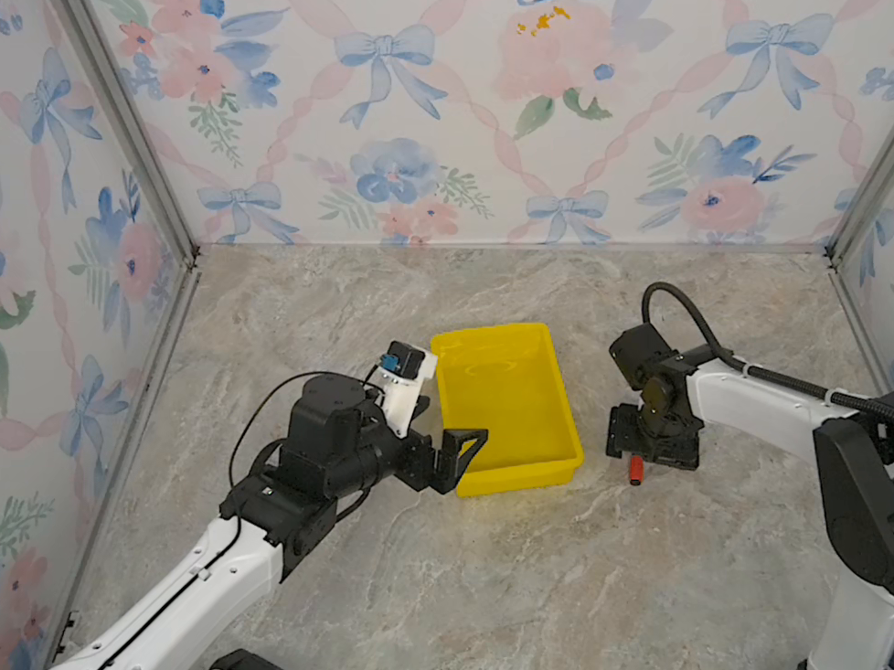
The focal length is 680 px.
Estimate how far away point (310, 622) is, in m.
0.834
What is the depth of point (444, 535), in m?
0.902
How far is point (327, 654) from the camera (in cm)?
81.0
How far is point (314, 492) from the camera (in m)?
0.621
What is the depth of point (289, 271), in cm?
119.8
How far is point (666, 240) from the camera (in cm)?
125.4
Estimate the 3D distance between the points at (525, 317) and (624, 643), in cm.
51.0
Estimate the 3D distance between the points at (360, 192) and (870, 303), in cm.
90.2
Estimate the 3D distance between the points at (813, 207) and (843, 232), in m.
0.073
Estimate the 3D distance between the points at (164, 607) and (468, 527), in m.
0.483
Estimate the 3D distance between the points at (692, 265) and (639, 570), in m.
0.561
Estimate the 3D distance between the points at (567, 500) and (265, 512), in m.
0.471
